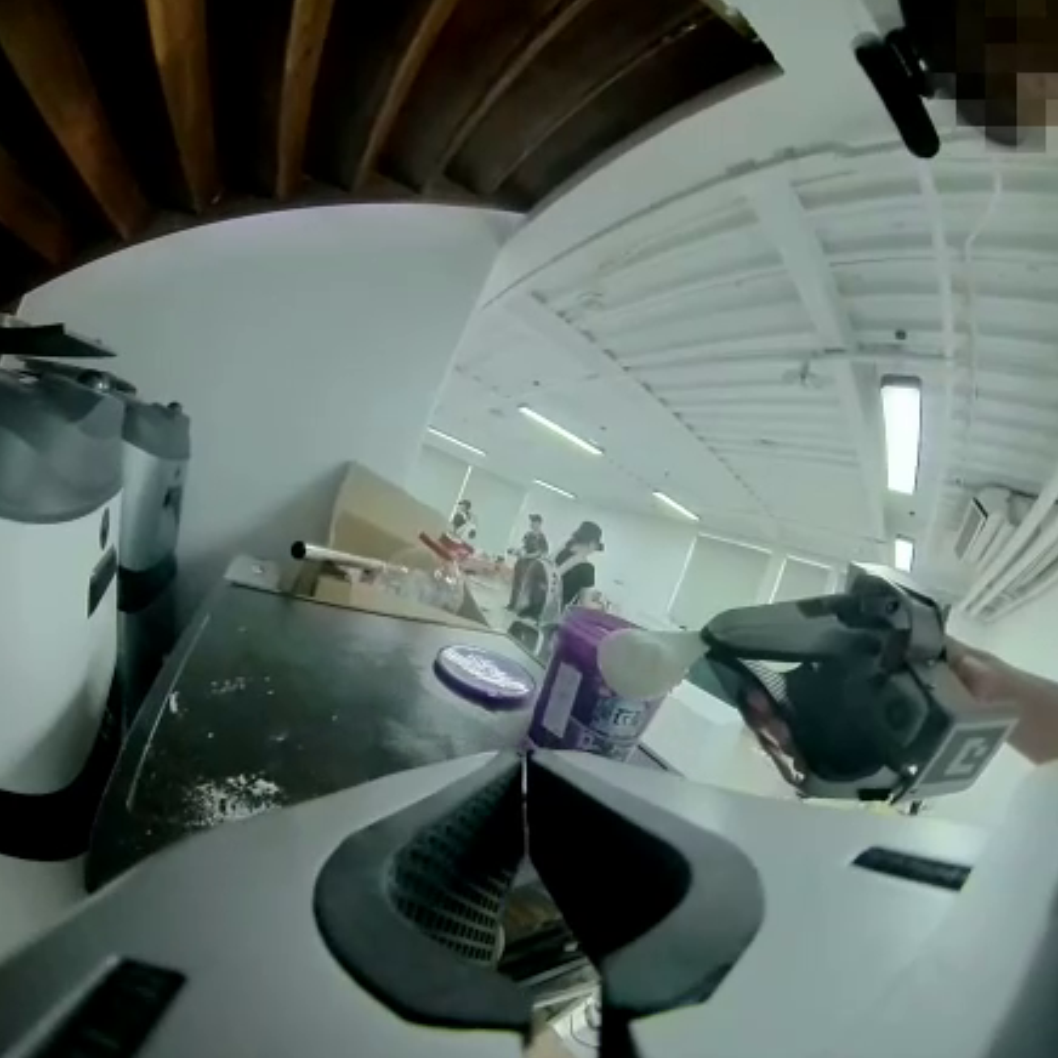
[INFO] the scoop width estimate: 0.036 m
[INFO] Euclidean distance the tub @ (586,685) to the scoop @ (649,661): 0.205 m
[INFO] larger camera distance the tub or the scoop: The tub
